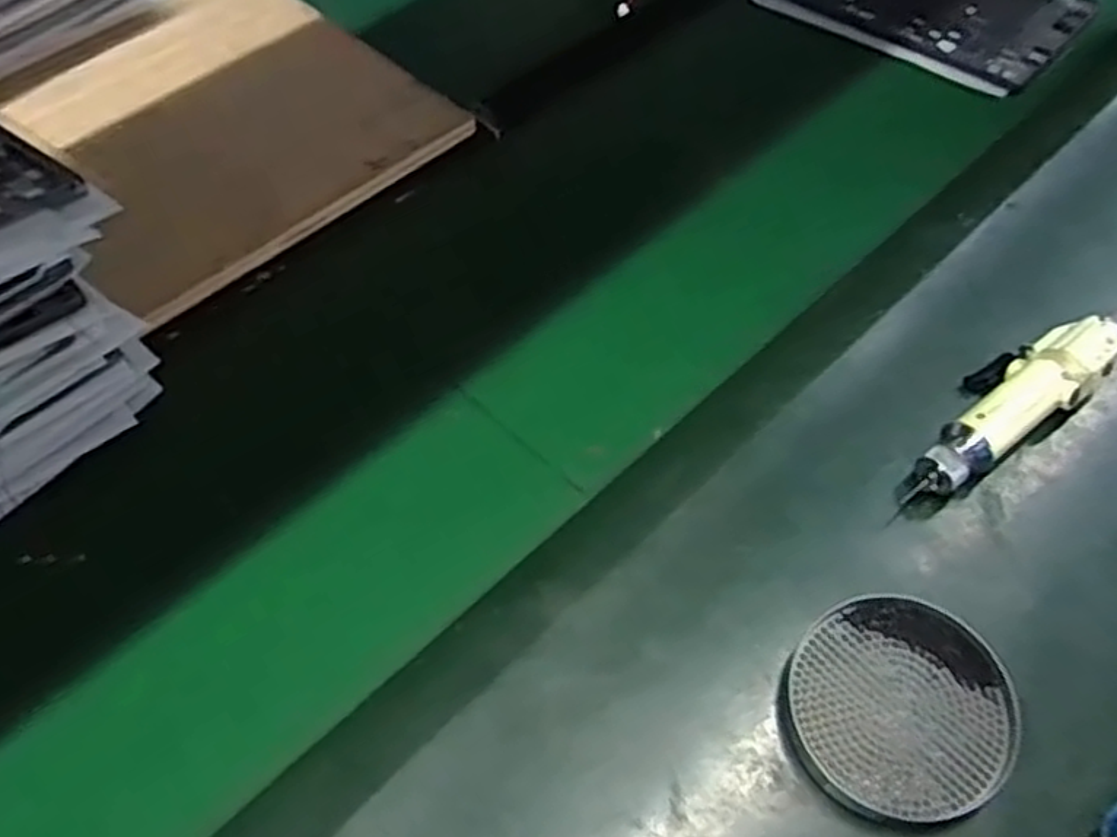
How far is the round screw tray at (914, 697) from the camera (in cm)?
49.4
